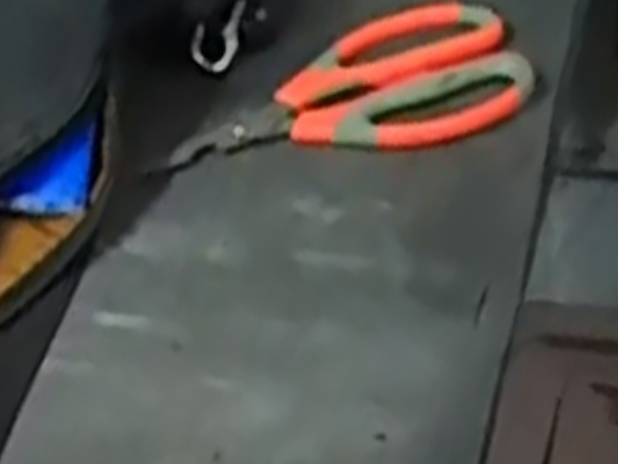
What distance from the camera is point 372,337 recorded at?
1.793 feet

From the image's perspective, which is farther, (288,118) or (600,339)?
(600,339)

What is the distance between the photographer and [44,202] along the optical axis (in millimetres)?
619

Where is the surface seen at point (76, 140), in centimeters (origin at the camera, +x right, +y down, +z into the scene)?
(-9.5, -3.7, 62.0)

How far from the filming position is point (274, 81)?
69.7 centimetres

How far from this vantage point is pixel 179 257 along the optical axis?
1.945 ft

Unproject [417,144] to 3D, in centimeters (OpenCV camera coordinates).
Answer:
(4.4, -3.5, 62.2)

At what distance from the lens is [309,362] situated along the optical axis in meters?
0.54

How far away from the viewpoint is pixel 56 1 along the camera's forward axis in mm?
618

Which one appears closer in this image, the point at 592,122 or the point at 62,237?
the point at 62,237

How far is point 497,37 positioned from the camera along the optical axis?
2.172 feet

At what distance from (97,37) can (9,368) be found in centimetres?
14.2

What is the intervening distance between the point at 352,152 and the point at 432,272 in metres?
0.08

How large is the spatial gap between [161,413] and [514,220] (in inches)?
5.98

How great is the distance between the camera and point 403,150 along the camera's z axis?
0.61 metres

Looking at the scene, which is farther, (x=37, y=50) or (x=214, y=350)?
(x=37, y=50)

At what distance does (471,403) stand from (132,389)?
0.12m

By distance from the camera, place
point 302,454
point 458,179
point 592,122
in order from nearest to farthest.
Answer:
point 302,454
point 458,179
point 592,122

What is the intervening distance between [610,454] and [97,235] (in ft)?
1.70

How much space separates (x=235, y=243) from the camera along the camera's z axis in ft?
1.93

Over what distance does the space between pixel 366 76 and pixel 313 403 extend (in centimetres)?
18.5

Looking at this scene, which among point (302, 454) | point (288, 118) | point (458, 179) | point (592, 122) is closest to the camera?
point (302, 454)

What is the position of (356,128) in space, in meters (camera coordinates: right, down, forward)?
(0.019, -0.043, 0.627)
